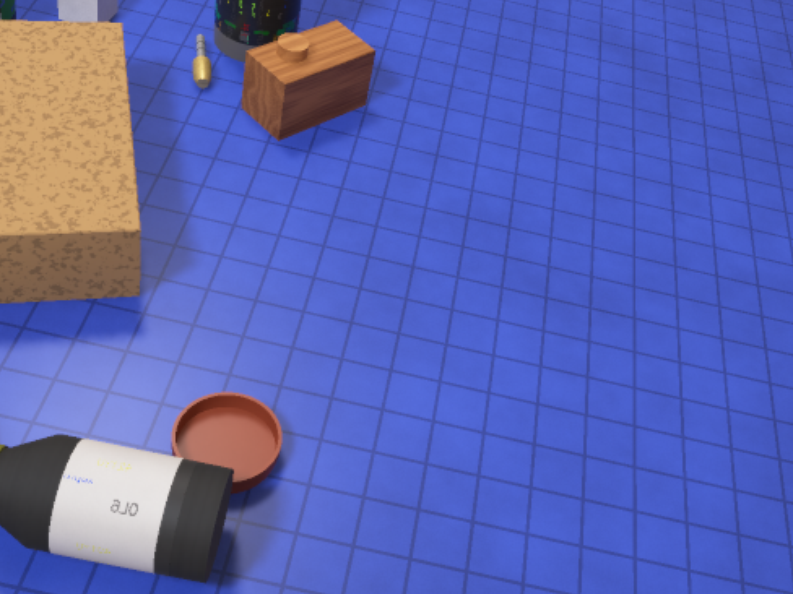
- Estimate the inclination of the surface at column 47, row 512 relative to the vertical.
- approx. 39°
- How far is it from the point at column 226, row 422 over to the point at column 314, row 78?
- approx. 9.6 in
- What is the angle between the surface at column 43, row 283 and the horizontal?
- approx. 90°
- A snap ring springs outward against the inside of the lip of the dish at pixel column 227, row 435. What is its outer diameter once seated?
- approx. 1.9 in
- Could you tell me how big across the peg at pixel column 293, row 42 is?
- approx. 0.8 in
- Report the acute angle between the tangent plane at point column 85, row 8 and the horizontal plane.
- approx. 90°
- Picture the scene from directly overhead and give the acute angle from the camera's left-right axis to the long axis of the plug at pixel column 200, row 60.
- approx. 81°
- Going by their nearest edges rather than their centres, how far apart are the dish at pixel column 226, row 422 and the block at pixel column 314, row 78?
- approx. 8.3 in
